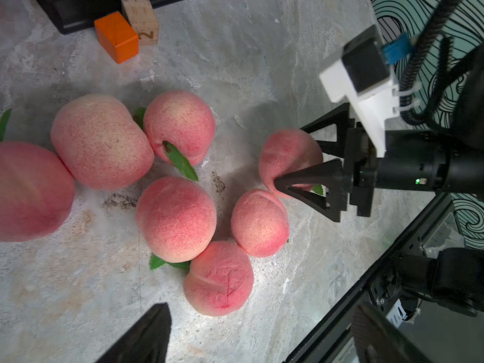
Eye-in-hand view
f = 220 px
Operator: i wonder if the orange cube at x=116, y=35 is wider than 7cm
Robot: no
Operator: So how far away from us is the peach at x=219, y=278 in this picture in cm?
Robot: 21.3
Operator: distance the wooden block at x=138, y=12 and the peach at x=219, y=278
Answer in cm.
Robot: 28.6
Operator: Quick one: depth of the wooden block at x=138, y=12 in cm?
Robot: 24.2
